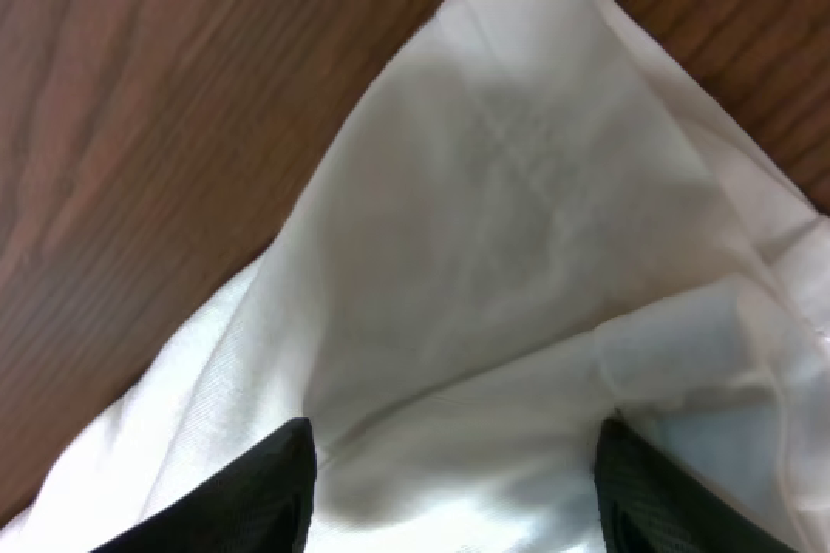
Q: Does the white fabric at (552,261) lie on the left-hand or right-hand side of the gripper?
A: Right.
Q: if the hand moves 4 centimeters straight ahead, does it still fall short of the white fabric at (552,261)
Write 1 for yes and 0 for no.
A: 0
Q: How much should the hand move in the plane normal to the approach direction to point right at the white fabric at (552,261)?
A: 1.8 centimeters right, then 3.2 centimeters up.
